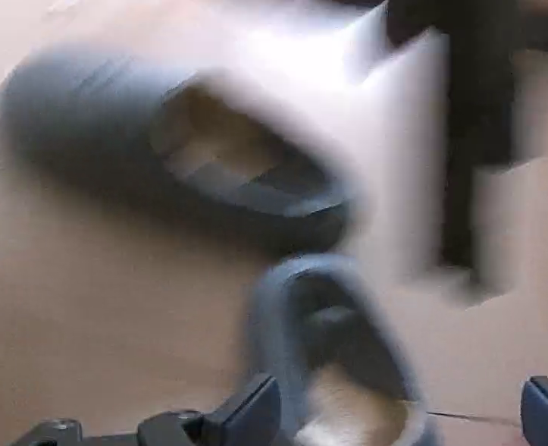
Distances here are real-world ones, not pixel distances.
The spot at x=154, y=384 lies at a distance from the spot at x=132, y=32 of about thirty-four centimetres.
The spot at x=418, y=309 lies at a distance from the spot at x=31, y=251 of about twenty-nine centimetres.
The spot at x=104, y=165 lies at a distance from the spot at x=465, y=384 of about thirty centimetres.
